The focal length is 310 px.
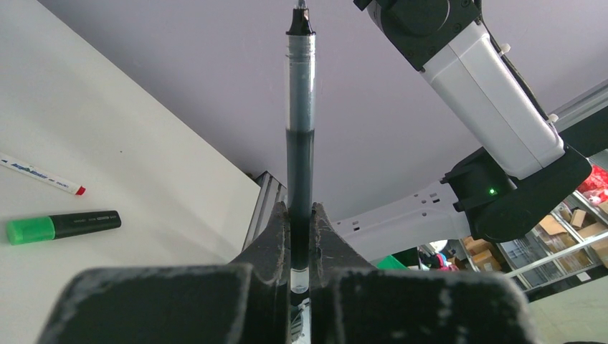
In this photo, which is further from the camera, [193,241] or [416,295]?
[193,241]

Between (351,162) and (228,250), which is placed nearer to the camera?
(228,250)

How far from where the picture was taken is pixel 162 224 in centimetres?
44.2

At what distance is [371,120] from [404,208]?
318 mm

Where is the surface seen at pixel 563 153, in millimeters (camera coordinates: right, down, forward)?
(250, -19, 296)

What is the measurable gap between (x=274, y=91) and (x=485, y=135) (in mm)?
438

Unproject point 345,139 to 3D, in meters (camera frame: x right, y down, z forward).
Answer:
(0.090, -0.076, 0.689)

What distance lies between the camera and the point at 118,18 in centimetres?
56.2

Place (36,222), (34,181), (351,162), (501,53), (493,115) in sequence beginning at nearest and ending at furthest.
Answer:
(501,53), (493,115), (36,222), (34,181), (351,162)

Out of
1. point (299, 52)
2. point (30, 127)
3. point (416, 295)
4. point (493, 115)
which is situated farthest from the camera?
point (30, 127)

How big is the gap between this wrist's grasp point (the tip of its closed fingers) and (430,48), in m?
0.171

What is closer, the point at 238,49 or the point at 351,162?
the point at 238,49

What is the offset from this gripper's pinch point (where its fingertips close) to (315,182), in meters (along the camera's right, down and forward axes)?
(0.026, 0.005, 0.605)

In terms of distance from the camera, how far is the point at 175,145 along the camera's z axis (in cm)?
55.7

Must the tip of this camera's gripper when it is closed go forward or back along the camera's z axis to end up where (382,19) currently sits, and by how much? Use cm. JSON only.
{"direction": "forward", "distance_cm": 7.4}

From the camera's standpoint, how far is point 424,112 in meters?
0.649

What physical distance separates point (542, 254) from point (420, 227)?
383.9cm

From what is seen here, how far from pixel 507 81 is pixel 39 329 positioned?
470 millimetres

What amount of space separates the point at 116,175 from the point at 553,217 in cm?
424.4

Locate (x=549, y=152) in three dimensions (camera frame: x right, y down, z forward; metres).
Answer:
(0.235, -0.020, 0.294)

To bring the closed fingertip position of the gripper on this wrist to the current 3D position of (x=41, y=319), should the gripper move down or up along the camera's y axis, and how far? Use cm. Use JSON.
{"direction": "down", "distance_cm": 12.0}

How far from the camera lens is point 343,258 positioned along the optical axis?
0.083 meters

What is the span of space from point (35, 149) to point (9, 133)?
1.14 inches

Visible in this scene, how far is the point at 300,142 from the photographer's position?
0.101 metres

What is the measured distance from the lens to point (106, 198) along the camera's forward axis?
0.401 meters

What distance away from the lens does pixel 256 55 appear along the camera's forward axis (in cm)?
59.5

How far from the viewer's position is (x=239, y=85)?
628mm
